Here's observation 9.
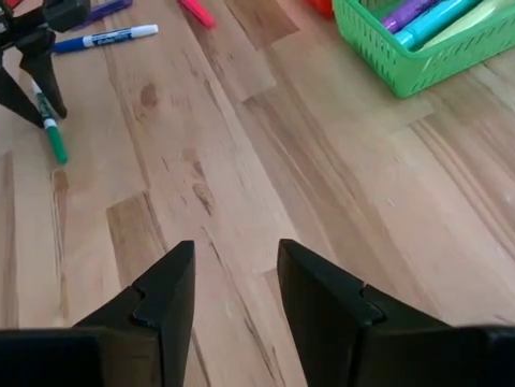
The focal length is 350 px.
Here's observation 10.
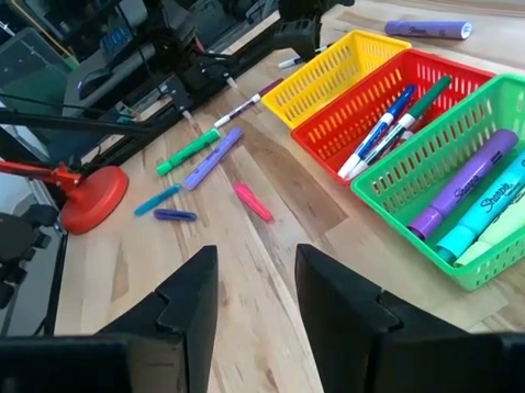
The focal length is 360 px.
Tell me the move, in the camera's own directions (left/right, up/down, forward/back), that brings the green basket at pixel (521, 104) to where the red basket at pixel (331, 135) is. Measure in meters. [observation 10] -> Left 0.114 metres; down 0.004 metres; forward 0.120 metres.
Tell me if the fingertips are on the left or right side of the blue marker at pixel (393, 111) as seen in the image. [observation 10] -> Left.
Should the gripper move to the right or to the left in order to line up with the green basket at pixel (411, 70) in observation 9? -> Right.
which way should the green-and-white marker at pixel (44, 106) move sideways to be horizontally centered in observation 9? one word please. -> Right.
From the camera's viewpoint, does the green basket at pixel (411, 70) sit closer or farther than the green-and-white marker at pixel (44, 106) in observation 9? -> Closer.
